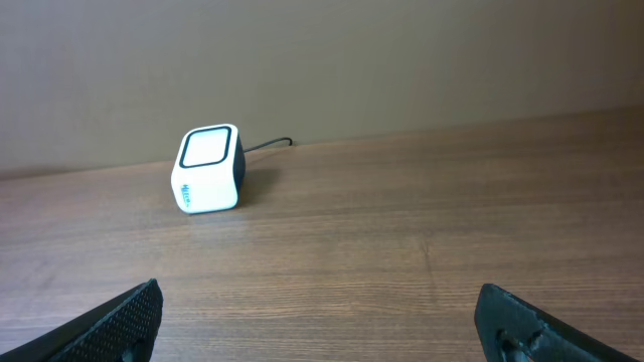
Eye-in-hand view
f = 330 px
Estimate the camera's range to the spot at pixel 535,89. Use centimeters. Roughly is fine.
Depth: 55 centimeters.
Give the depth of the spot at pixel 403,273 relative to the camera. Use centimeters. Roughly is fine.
It's roughly 32 centimeters from the lens.
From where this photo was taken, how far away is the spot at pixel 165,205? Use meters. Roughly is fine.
Somewhere near 0.50 meters.
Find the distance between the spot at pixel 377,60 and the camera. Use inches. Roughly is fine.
Its depth is about 22 inches.
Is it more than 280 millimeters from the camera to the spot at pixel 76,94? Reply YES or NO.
YES
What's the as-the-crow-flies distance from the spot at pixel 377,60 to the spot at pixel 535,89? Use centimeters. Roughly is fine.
Looks like 27 centimeters.
